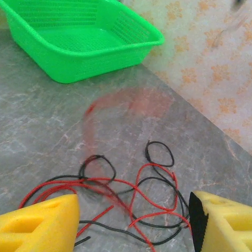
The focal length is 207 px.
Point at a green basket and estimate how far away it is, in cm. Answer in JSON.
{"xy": [98, 62], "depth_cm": 43.6}
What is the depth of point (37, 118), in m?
0.36
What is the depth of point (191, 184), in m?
0.39
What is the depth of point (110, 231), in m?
0.28
